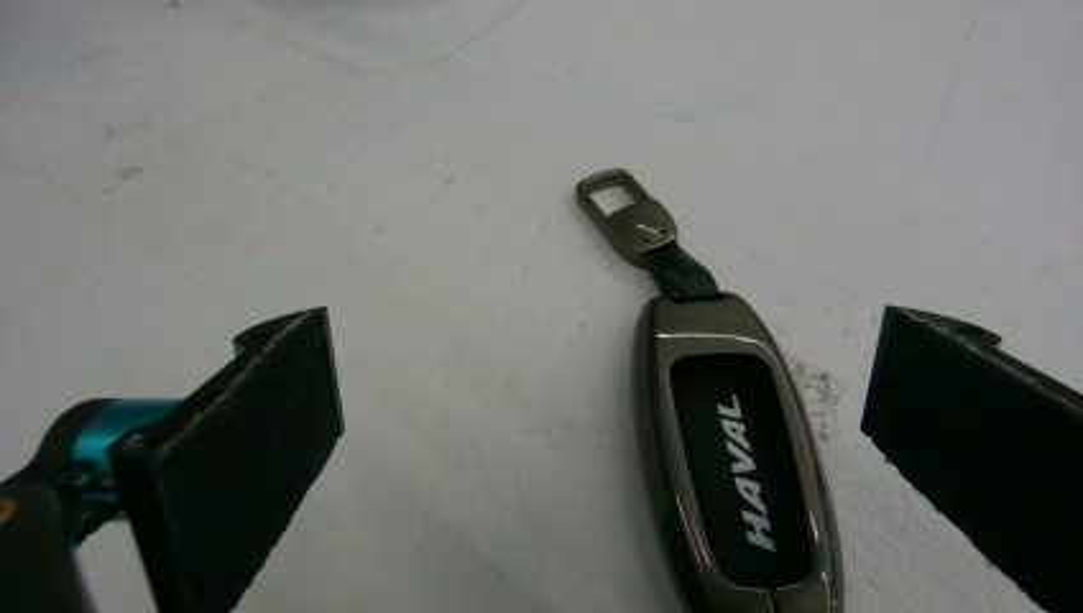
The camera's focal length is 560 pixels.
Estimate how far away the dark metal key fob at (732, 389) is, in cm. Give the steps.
Real size ≈ 3.8 cm
Edges: (636, 412), (788, 376)
Size in the image = √((788 - 636)² + (412 - 376)²) = 156 px
Depth = focal length × real size / size in the image = 560 × 3.8 / 156 = 13.6 cm
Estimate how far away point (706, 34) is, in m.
0.264
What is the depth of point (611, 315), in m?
0.169
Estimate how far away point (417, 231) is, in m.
0.193
